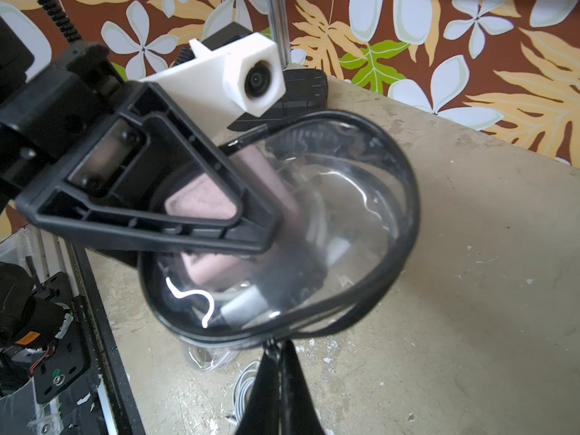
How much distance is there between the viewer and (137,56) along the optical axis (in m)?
0.515

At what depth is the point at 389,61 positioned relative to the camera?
552 mm

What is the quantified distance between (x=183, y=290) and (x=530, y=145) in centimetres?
61.6

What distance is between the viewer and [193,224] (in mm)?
78

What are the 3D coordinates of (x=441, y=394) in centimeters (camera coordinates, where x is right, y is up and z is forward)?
(16.8, -18.4, 28.2)

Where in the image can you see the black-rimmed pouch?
[344,210]

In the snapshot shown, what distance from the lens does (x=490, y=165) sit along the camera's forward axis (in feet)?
1.448

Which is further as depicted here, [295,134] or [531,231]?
[531,231]

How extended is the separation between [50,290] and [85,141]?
499mm

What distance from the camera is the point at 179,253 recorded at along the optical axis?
8.5 centimetres

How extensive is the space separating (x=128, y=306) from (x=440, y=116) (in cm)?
69.7

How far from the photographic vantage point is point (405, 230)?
0.082m

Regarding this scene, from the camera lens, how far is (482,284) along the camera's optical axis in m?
0.338

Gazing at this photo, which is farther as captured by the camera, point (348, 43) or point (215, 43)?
point (348, 43)

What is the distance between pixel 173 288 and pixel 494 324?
0.382 meters

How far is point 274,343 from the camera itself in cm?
8.8

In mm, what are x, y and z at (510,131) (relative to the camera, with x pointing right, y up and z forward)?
(403, 147, 470)

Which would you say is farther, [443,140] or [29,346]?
[443,140]
